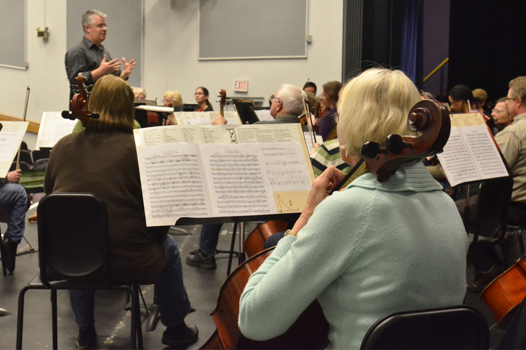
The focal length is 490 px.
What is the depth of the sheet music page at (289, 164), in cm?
201.2
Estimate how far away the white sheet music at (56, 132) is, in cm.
362.3
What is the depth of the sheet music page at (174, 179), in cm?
183.1
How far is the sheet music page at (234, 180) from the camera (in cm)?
191.3
